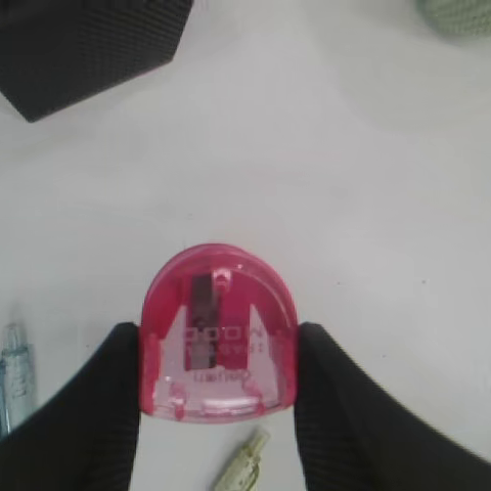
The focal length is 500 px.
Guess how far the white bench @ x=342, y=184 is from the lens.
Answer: Roughly 25.0 cm from the viewpoint.
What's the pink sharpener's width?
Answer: Close to 3.6 cm.
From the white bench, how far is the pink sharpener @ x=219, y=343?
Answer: My estimate is 15.5 cm.
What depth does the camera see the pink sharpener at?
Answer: It's about 11.7 cm away.
